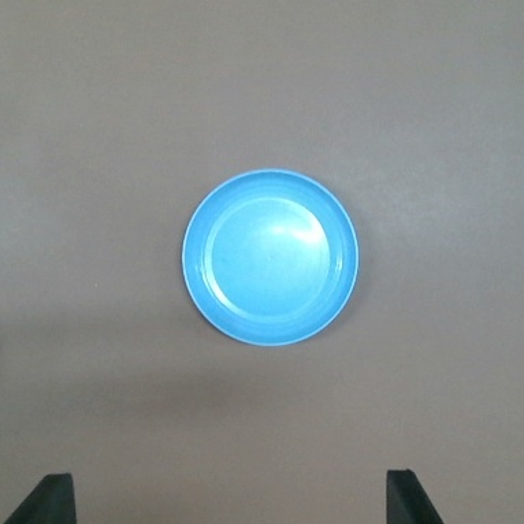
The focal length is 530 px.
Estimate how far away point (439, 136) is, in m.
0.597
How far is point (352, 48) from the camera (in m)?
0.595
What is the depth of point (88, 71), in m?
0.612
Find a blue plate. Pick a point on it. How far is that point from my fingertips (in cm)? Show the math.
Where the fingertips would meet: at (231, 480), depth ≈ 16.4 cm
Blue plate: at (270, 241), depth ≈ 60.7 cm
Forward = object depth − fingertip depth = 60.7 − 16.4 = 44.3 cm
Right of the fingertips ≈ 1.6 cm
Down from the fingertips ≈ -11.3 cm
Straight-line distance = √(forward² + right² + down²) = √(44.3² + 1.6² + (-11.3)²) = 45.7 cm
